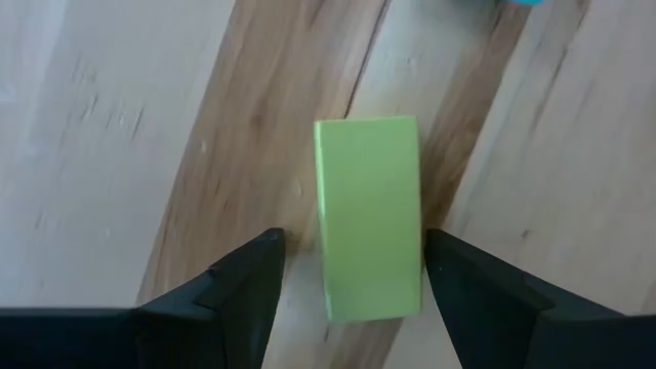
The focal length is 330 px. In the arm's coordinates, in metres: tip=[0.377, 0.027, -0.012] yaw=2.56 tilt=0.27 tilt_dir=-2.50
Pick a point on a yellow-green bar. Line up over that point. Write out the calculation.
Yellow-green bar: pixel (370, 214)
Spot straight below the gripper: (361, 245)
Gap right in the picture ≈ -0.001 m
Gap up in the picture ≈ 0.014 m
Picture right, in the arm's axes = (cos(yaw), sin(yaw)) = (cos(2.56), sin(2.56)) = (-0.836, 0.549)
Picture up, in the arm's axes = (-sin(yaw), cos(yaw)) = (-0.549, -0.836)
Move = gap right × picture right + gap up × picture up = -0.001 × (-0.836, 0.549) + 0.014 × (-0.549, -0.836) = (-0.007, -0.012) m
New position = tip + move = (0.377, 0.027) + (-0.007, -0.012) = (0.370, 0.015) m
Distance to move = √((-0.007)² + (-0.012)²) = 0.014 m
Already lined up (within 0.02 m)? 0.014 < 0.02, so yes
